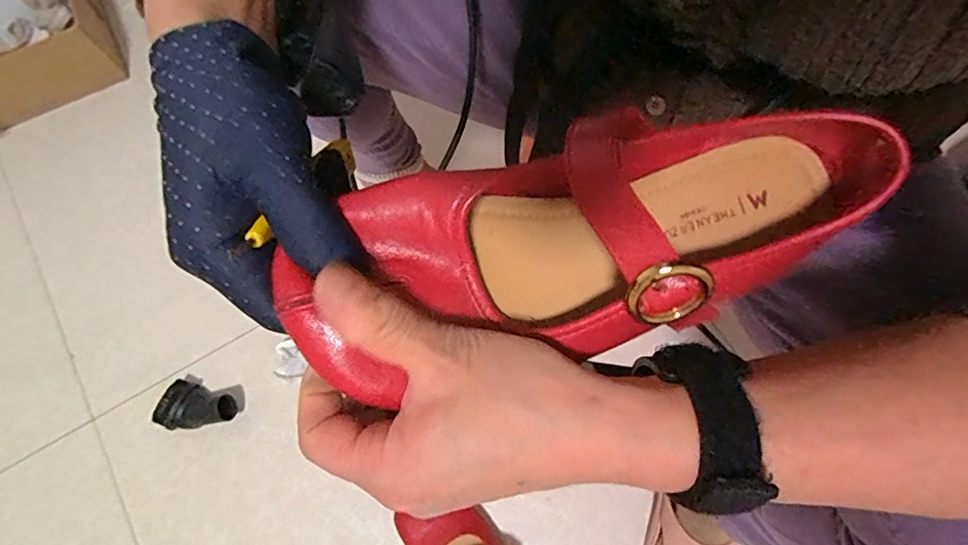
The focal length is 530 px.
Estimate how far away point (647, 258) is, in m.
0.177
